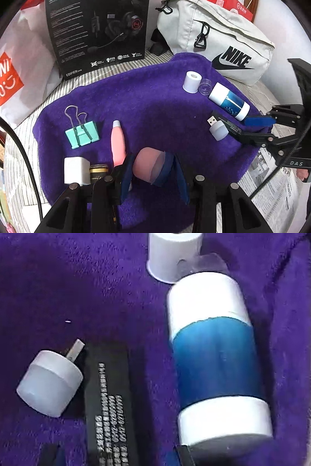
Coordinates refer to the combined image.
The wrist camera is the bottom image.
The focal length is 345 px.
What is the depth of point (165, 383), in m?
0.16
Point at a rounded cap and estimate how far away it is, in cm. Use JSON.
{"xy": [53, 381], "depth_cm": 14.1}
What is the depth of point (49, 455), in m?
0.11
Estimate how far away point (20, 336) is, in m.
0.18
